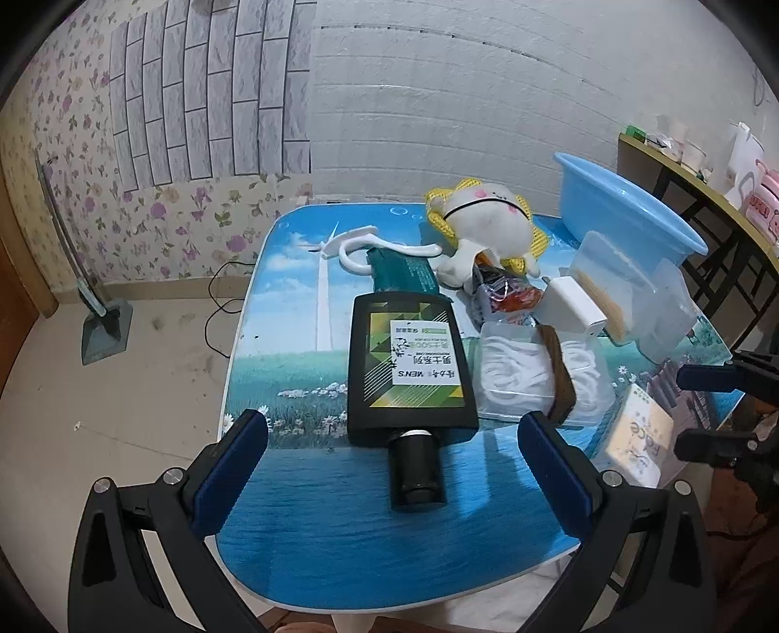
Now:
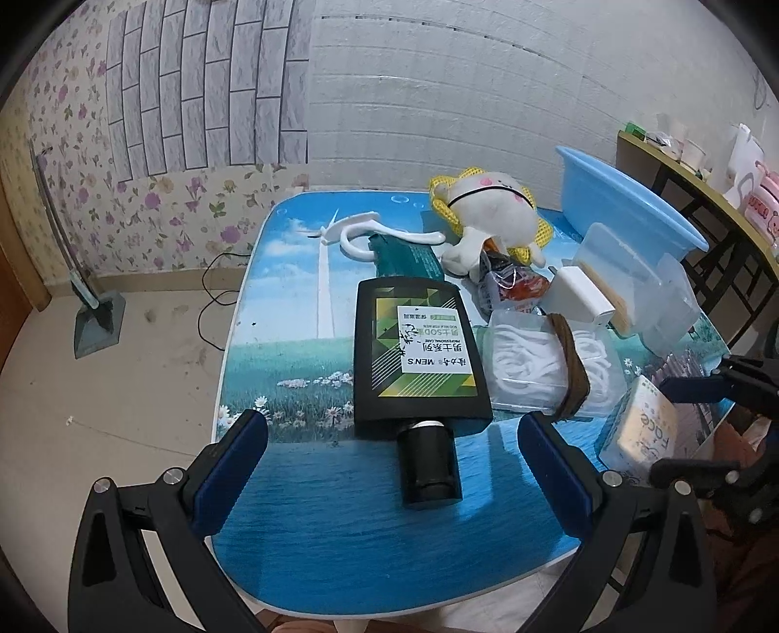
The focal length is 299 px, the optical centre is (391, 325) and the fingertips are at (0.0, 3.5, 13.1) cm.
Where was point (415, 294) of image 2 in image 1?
[408, 308]
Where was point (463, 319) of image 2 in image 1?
[453, 332]
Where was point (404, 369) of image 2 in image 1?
[394, 381]
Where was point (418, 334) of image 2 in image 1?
[409, 347]
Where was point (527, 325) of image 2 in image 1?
[518, 335]
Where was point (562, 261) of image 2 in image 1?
[558, 269]
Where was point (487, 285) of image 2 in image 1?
[479, 297]
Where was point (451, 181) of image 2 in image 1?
[446, 193]
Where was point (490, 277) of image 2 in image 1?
[482, 290]
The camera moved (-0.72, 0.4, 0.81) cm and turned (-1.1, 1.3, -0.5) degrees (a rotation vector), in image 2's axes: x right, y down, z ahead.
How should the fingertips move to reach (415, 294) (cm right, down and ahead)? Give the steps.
Match in image 1: (408, 308)
Lens distortion: small
With the camera's turn undone = (408, 308) rotated by (1.1, -1.3, 0.5) degrees = (401, 302)
Disparity in x = 401 - 415 = -14 px
Pixels from centre = 401 - 391 = 10 px
Depth = (focal length * move right - pixels from centre * move ahead) / disparity = (299 * (-0.72) - 10 * 0.81) / (-14) = (-215.28 - 8.1) / (-14) = -223.38 / (-14) = 16.0 cm
Right of the camera = (x - centre x) * depth / focal length = (415 - 391) * 16.0 / 299 = 1.3 cm
Down from the camera = (y - centre y) * depth / focal length = (294 - 325) * 16.0 / 299 = -1.7 cm
Offset = (right, down, depth) - fingertips = (1.3, -1.7, 16.0) - (0.0, 3.5, 13.1) = (1.3, -5.2, 2.9) cm
Would closing now pinch that exact spot? no
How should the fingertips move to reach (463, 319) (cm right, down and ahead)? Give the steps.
Match in image 1: (453, 332)
Lens distortion: small
With the camera's turn undone = (453, 332) rotated by (1.1, -1.3, 0.5) degrees = (446, 327)
Disparity in x = 446 - 463 = -17 px
Pixels from centre = 446 - 391 = 55 px
Depth = (focal length * move right - pixels from centre * move ahead) / disparity = (299 * (-0.72) - 55 * 0.81) / (-17) = (-215.28 - 44.55) / (-17) = -259.83 / (-17) = 15.3 cm
Right of the camera = (x - centre x) * depth / focal length = (463 - 391) * 15.3 / 299 = 3.7 cm
Down from the camera = (y - centre y) * depth / focal length = (319 - 325) * 15.3 / 299 = -0.3 cm
Offset = (right, down, depth) - fingertips = (3.7, -0.3, 15.3) - (0.0, 3.5, 13.1) = (3.7, -3.8, 2.2) cm
Would closing now pinch that exact spot? no
